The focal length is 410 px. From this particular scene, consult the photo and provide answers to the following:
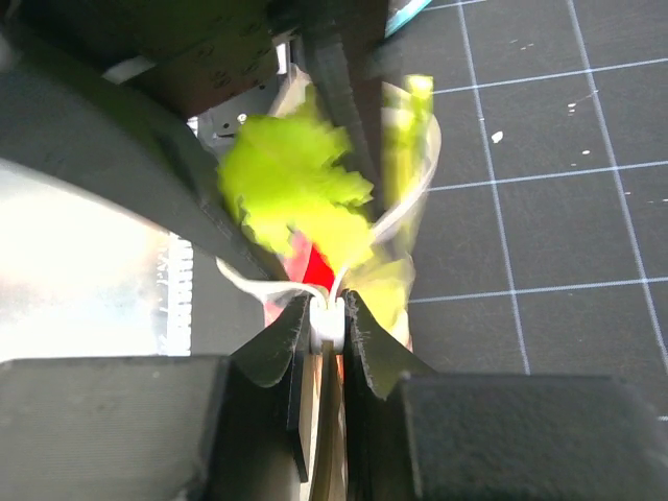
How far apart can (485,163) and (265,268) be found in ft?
1.033

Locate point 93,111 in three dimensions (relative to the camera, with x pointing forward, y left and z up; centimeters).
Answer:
(7.3, 4.4, 2.5)

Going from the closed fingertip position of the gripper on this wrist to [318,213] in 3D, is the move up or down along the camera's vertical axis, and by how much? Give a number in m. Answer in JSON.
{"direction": "up", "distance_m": 0.029}

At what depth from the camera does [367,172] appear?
12.1 cm

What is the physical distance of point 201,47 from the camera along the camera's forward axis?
10.5 cm

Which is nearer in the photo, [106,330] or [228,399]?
[228,399]

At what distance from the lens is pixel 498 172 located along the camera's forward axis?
0.381m

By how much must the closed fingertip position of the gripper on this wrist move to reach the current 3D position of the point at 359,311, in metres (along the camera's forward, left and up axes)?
(-0.034, -0.010, 0.001)

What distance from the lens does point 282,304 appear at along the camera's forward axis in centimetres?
14.4

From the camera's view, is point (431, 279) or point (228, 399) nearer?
point (228, 399)

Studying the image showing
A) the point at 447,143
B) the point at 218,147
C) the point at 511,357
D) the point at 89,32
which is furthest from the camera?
the point at 218,147

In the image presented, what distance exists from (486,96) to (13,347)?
53.6cm

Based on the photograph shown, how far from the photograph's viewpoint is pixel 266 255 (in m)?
0.133

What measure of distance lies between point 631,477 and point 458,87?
16.97 inches

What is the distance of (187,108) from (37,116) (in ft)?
0.228

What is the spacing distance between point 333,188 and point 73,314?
0.397 m

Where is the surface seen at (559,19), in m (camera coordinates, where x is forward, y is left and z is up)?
(0.409, -0.227, 0.233)

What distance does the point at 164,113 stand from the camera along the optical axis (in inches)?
4.74

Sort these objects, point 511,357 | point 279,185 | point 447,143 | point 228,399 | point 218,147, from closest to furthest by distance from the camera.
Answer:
point 228,399 < point 279,185 < point 511,357 < point 447,143 < point 218,147

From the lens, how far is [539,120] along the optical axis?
0.387m

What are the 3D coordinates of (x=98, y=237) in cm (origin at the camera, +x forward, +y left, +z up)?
(42.4, 24.8, 1.3)

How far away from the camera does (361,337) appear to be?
95 mm

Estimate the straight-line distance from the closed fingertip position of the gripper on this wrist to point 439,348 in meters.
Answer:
0.232

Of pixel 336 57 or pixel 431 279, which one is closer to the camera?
pixel 336 57

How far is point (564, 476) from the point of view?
0.029 m

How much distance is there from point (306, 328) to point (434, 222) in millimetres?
294

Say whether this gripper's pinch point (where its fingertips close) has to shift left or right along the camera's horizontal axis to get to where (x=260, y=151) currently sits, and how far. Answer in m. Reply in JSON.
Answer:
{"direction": "left", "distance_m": 0.020}
